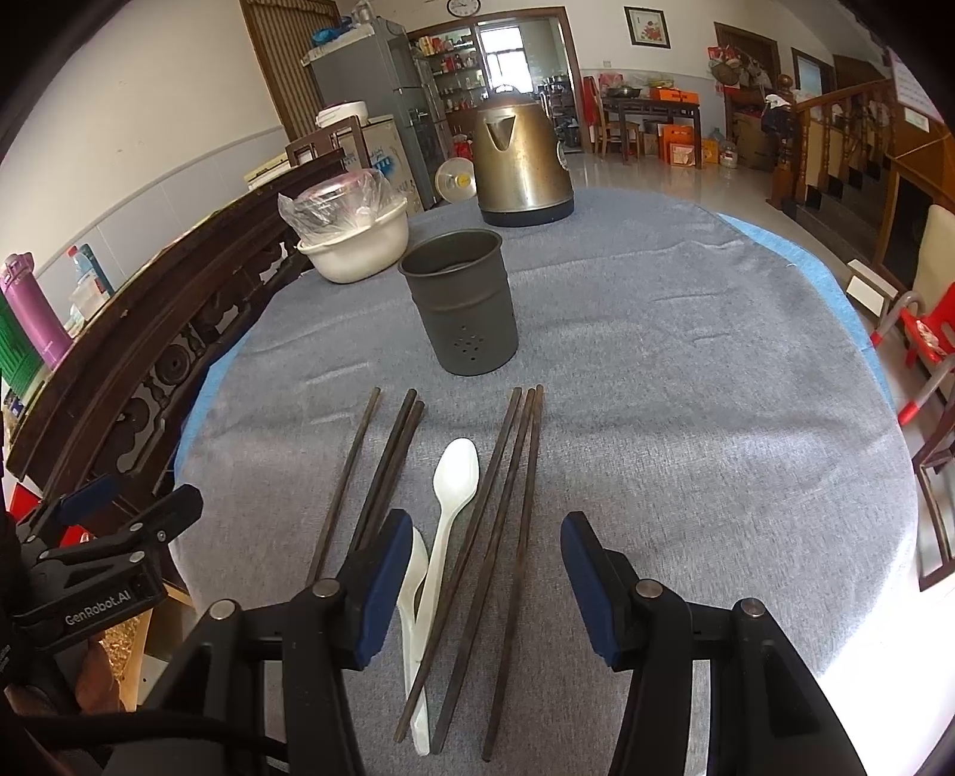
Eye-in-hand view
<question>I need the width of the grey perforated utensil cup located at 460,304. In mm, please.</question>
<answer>71 millimetres.</answer>
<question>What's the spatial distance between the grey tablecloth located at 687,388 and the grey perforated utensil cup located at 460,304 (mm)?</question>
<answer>180 millimetres.</answer>
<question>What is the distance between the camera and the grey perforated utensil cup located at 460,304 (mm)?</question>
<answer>246 millimetres.</answer>
